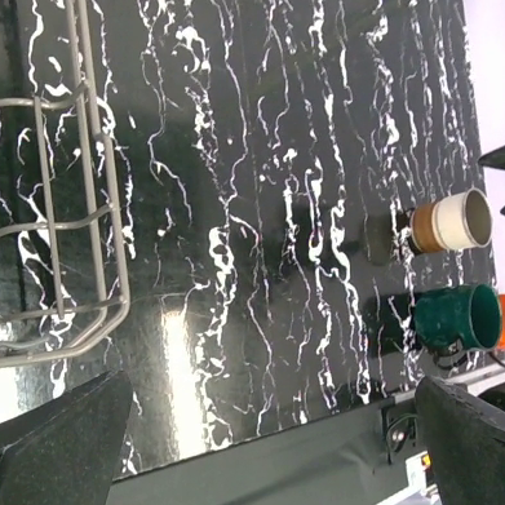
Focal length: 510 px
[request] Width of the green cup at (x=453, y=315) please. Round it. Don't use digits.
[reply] seven centimetres
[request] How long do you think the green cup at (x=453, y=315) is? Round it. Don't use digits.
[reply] eleven centimetres
